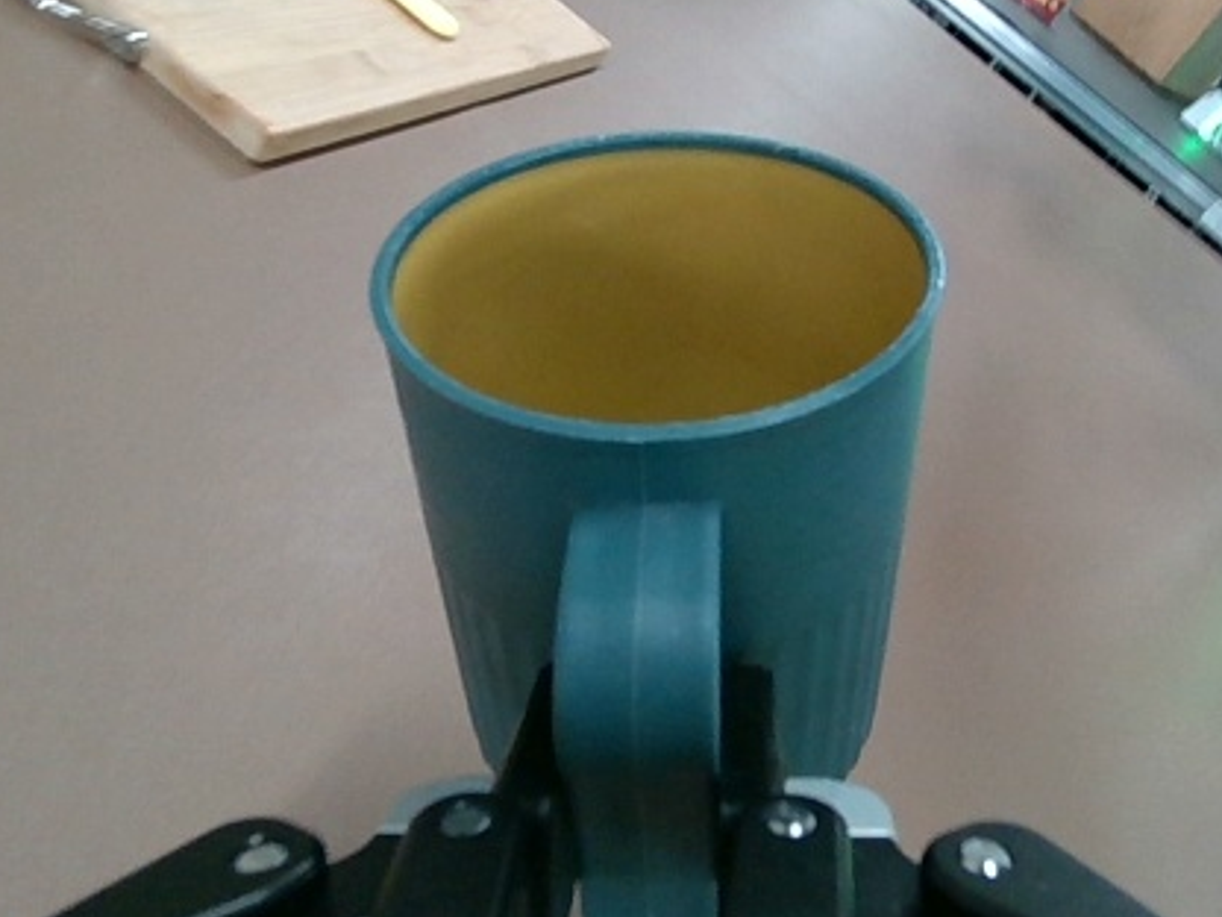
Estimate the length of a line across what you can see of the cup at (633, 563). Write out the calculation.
Real span ≈ 6.7 cm
Endpoints: (448, 608), (905, 499)
Span in pixels = √((905 − 448)² + (608 − 499)²) = 470 px
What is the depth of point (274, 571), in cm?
31.0
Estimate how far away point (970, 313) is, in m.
0.81
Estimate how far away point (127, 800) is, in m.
0.24
